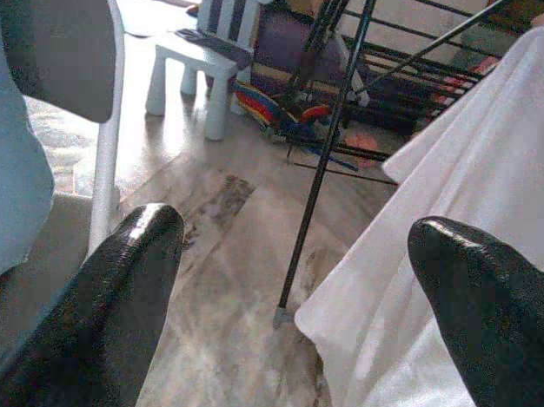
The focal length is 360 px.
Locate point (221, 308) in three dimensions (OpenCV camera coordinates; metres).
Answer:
(-0.118, 0.245, 0.821)

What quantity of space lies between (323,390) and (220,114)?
865 millimetres

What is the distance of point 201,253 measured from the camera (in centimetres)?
90.8

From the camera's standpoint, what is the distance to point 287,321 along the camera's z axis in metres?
0.838

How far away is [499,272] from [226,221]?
945mm

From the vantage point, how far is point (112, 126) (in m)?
0.365

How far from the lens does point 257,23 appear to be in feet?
3.910

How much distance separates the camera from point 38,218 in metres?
0.349

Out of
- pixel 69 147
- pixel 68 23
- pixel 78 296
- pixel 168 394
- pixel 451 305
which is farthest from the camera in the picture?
pixel 69 147

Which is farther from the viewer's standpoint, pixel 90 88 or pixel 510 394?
pixel 90 88

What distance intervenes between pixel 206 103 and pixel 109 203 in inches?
41.59

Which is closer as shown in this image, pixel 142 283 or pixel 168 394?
pixel 142 283

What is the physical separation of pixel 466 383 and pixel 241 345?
2.488 feet

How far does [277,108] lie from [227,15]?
35.7cm

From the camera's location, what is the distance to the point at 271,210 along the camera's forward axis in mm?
1063

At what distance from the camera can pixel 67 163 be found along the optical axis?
0.997 metres

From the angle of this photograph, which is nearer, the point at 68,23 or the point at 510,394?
the point at 510,394

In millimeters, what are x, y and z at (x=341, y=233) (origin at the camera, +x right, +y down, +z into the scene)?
(209, 90, 1067)

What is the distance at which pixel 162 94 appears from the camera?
122.4 cm

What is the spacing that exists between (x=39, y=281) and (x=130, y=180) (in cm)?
67.4

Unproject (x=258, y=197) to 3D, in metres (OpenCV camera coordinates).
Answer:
(-0.041, -0.018, 1.088)

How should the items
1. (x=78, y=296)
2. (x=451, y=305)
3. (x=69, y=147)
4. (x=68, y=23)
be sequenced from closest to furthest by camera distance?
(x=78, y=296)
(x=451, y=305)
(x=68, y=23)
(x=69, y=147)

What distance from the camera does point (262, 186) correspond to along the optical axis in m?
1.125
